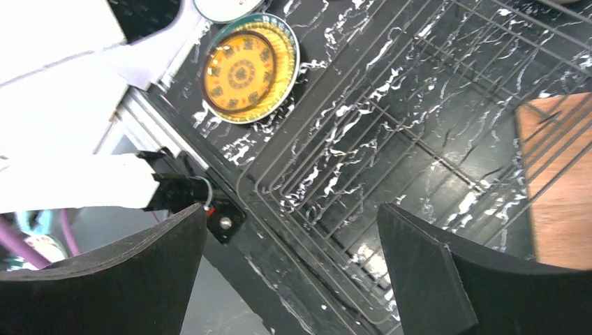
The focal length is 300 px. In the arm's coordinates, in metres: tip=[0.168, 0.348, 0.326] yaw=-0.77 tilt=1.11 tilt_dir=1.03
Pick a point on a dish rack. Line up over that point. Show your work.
Dish rack: pixel (403, 139)
Where the gripper would land: (385, 220)
Error right in the image: about 0.031 m
Error up in the image: about 0.113 m
Image right, in the arm's axes = (cos(yaw), sin(yaw)) = (cos(-0.77), sin(-0.77)) = (0.718, -0.696)
Image up, in the arm's axes = (-sin(yaw), cos(yaw)) = (0.696, 0.718)
Move = error right * image right + error up * image up = 0.031 * (0.718, -0.696) + 0.113 * (0.696, 0.718) = (0.101, 0.060) m
Target = tip + move = (0.168, 0.348) + (0.101, 0.060) = (0.269, 0.408) m
Length of the move = sqrt(0.101^2 + 0.060^2) = 0.117 m
Lined up already (within 0.02 m)? 0.117 >= 0.02, so no
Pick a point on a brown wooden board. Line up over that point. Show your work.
Brown wooden board: pixel (562, 209)
Where the gripper would land: (385, 220)
Error right in the image: about 0.197 m
Error up in the image: about 0.008 m
Image right, in the arm's axes = (cos(yaw), sin(yaw)) = (cos(-0.77), sin(-0.77)) = (0.718, -0.696)
Image up, in the arm's axes = (-sin(yaw), cos(yaw)) = (0.696, 0.718)
Move = error right * image right + error up * image up = 0.197 * (0.718, -0.696) + 0.008 * (0.696, 0.718) = (0.147, -0.131) m
Target = tip + move = (0.168, 0.348) + (0.147, -0.131) = (0.315, 0.217) m
Length of the move = sqrt(0.147^2 + (-0.131)^2) = 0.197 m
Lined up already (within 0.02 m)? 0.197 >= 0.02, so no
